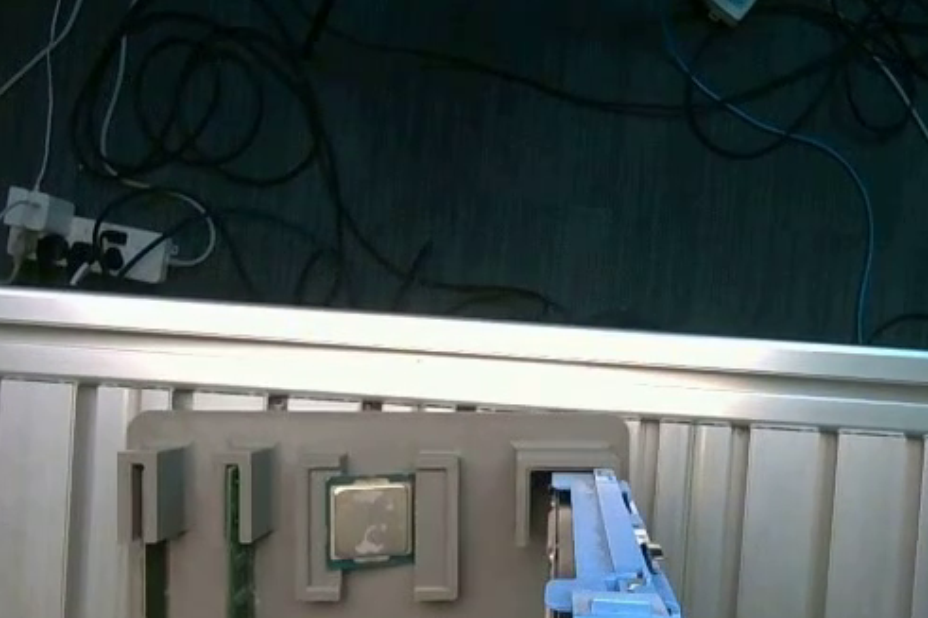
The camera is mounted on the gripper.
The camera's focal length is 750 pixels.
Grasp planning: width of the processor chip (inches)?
1.3 inches.
